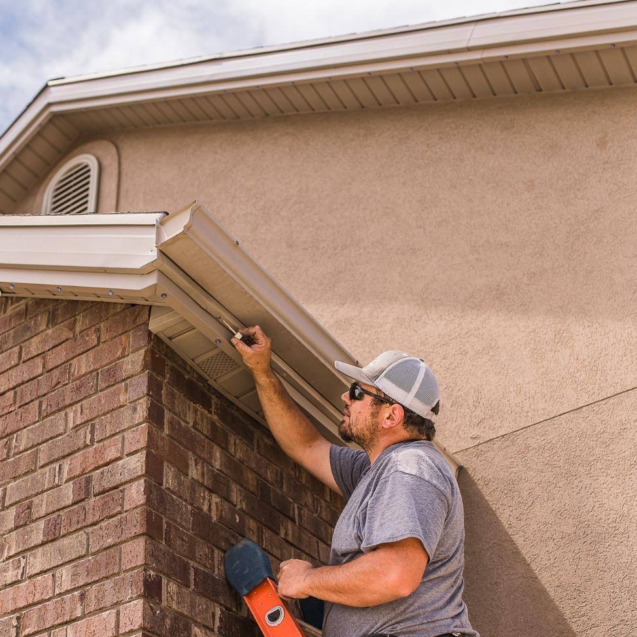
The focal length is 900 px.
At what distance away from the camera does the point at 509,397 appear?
512 cm

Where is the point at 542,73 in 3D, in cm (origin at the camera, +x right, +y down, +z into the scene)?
(145, -159, 586)

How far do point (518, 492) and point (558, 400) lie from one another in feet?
1.83

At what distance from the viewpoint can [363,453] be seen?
159 inches

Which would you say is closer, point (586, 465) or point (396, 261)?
point (586, 465)

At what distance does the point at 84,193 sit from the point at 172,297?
16.4 ft

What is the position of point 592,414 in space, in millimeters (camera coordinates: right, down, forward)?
(1474, 515, 4836)

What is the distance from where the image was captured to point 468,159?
5.98 m

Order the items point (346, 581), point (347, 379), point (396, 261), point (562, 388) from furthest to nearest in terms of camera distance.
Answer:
point (396, 261) → point (562, 388) → point (347, 379) → point (346, 581)

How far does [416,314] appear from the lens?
5.64m

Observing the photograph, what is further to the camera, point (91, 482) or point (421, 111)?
point (421, 111)

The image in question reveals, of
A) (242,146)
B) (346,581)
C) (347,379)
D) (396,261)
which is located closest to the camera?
(346,581)

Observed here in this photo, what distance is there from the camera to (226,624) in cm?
338

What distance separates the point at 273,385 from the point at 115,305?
0.75 meters

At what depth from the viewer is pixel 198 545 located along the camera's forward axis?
340 cm

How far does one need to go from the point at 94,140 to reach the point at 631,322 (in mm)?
5155

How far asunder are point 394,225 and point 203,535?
3.09 metres

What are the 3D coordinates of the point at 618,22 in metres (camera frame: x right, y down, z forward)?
(1.79, -1.77, 5.40)

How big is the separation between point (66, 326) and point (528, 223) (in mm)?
2972

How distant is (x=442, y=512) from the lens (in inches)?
125

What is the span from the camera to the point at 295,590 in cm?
326

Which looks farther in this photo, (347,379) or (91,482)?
(347,379)

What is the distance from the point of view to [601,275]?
17.0ft
